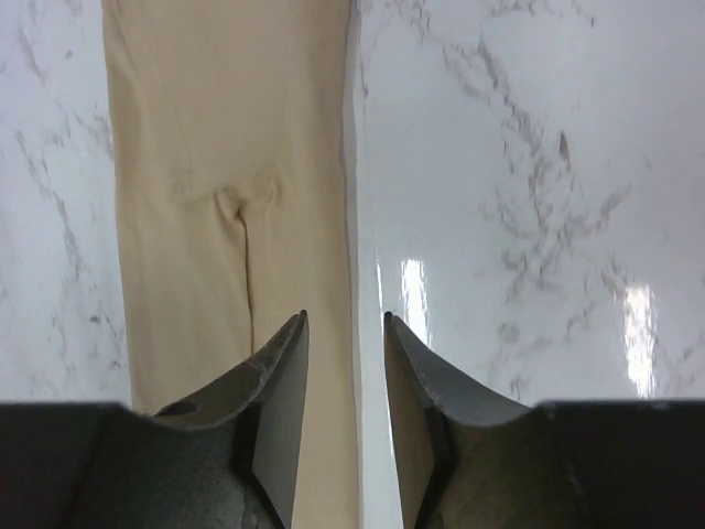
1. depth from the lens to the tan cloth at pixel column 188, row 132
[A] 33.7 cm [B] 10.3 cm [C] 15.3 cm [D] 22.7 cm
A
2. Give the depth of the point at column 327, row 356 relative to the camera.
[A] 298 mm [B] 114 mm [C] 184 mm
A
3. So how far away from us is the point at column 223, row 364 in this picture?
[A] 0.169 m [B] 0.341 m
B
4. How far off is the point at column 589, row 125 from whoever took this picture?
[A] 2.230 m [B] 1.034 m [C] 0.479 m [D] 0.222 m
D
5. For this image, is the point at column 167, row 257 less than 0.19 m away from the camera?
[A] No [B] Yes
A
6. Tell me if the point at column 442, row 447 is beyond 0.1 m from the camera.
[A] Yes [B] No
B
